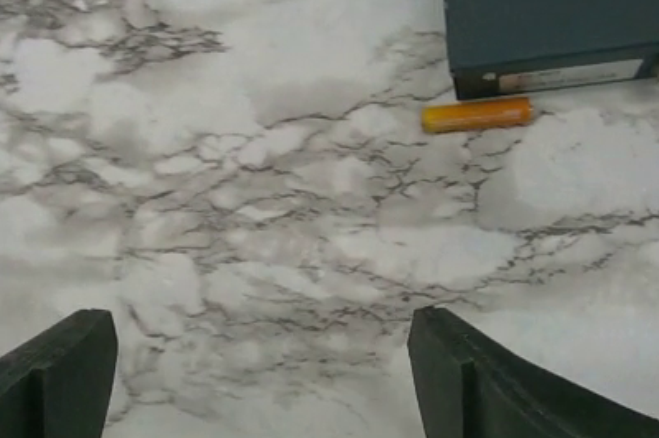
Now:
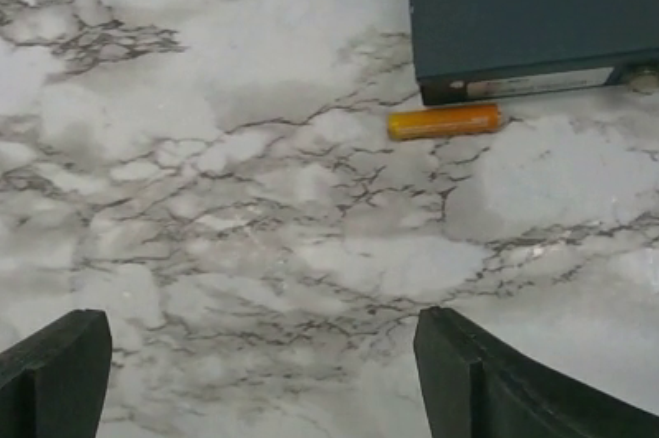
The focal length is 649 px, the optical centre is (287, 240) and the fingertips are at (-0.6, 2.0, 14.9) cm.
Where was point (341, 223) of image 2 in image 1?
[376, 213]
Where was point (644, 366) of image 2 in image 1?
out of view
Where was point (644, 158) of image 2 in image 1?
out of view
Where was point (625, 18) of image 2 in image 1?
[653, 10]
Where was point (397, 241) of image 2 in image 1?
[431, 230]
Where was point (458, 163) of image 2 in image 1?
[490, 155]
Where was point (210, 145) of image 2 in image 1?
[250, 140]
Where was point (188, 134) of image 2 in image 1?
[229, 129]
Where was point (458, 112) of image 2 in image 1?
[490, 105]
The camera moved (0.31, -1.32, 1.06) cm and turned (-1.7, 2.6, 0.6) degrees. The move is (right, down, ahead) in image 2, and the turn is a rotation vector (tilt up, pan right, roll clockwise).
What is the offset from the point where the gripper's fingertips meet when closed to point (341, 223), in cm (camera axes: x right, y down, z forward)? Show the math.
In image 1: (376, 213)
Lens distortion: small
Corrected for the turn = (376, 213) rotated by (1.7, -2.6, -0.6) degrees = (346, 193)
Disparity in y = 193 - 223 = -30 px
Pixels from centre = 193 - 240 = -47 px
Depth = (focal length * move down - pixels from centre * move ahead) / disparity = (649 * (-1.32) - (-47) * 1.06) / (-30) = (-856.68 - (-49.82)) / (-30) = -806.86 / (-30) = 26.9 cm
Right of the camera = (x - centre x) * depth / focal length = (341 - 287) * 26.9 / 649 = 2.2 cm
Down from the camera = (y - centre y) * depth / focal length = (223 - 240) * 26.9 / 649 = -0.7 cm
Offset = (right, down, depth) - fingertips = (2.2, -0.7, 26.9) - (-0.6, 2.0, 14.9) = (2.8, -2.7, 12.0) cm
Between the fingers? no
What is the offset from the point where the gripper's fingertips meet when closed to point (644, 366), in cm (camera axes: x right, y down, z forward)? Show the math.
In image 1: out of view, so can't triangulate
Depth by eye ≈ 23.6 cm
Right of the camera = (x - centre x) * depth / focal length = (644 - 287) * 23.6 / 649 = 13.0 cm
Down from the camera = (y - centre y) * depth / focal length = (366 - 240) * 23.6 / 649 = 4.6 cm
Offset = (right, down, depth) - fingertips = (13.0, 4.6, 23.6) - (-0.6, 2.0, 14.9) = (13.6, 2.6, 8.7) cm
Between the fingers? no
